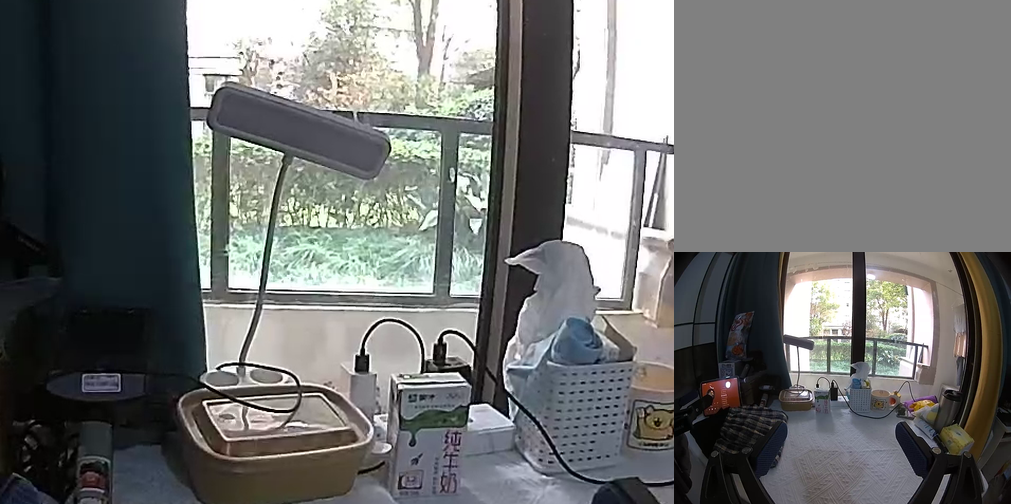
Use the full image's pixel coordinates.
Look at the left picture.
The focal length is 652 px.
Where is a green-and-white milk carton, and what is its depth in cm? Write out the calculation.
Position in the image: (429, 438)
Opposite edges: (393, 433), (464, 437)
Apparent size = √((464 − 393)² + (437 − 433)²) = 71 px
True size ≈ 6.2 cm
Depth = focal length × true size ÷ apparent size = 652 × 6.2 ÷ 71 = 56.9 cm
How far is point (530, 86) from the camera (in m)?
0.66
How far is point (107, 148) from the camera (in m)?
0.53
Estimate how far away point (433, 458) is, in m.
0.54
